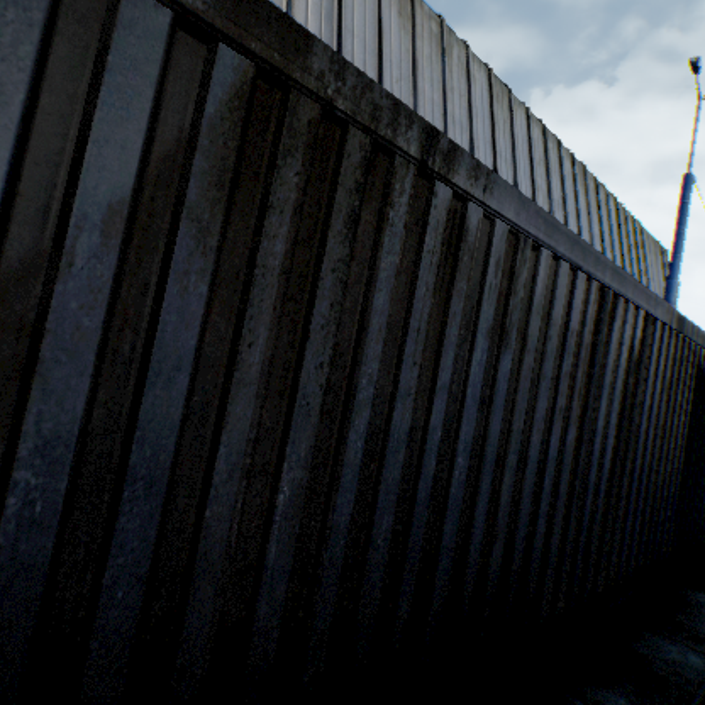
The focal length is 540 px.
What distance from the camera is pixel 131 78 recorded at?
126 cm

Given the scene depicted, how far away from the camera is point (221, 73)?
1.46 meters

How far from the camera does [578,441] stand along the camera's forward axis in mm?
4227

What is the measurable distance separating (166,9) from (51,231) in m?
0.67

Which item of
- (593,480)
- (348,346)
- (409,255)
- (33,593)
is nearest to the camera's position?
(33,593)

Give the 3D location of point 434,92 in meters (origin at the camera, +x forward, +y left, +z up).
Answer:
(13.87, -2.13, 6.83)

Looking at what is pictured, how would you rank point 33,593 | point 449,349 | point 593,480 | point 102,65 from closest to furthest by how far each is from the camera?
point 102,65 < point 33,593 < point 449,349 < point 593,480

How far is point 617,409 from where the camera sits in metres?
4.78

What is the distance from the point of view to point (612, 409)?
4.69m

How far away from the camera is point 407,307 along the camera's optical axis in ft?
7.76

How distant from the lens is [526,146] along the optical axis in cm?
1860

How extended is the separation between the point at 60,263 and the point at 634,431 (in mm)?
5190

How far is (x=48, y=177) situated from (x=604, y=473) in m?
4.64

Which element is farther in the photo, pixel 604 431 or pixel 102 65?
pixel 604 431

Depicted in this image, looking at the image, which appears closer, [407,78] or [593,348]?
[593,348]

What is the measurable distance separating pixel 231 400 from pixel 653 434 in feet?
17.5

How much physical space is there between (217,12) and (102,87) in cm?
43

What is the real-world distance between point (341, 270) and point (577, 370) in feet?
8.45

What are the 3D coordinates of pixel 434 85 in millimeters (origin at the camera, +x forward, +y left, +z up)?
(13899, -2141, 7029)

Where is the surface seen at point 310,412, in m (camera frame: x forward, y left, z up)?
(1.98, 0.16, -0.21)

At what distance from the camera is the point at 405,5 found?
13095 mm

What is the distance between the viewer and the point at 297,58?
5.40 feet

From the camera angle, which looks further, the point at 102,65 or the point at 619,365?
the point at 619,365
